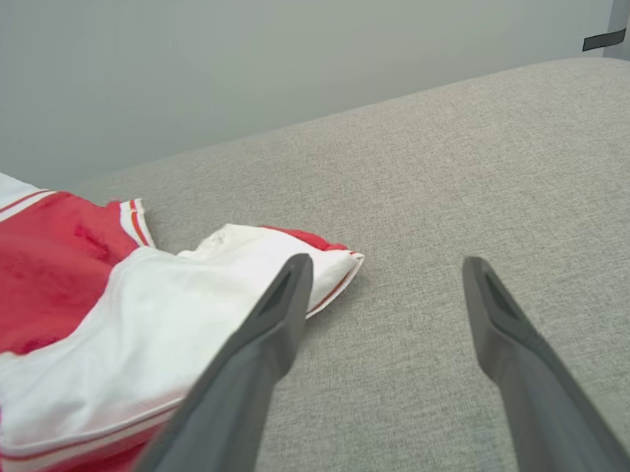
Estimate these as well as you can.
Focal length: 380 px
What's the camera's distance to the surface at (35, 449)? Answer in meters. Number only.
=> 0.155
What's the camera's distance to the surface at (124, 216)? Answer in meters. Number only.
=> 0.284
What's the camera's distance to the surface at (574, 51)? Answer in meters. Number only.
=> 0.522
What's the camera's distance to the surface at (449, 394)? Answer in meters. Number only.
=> 0.151
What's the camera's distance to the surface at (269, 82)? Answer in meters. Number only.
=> 0.574
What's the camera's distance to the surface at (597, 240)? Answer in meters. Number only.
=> 0.180
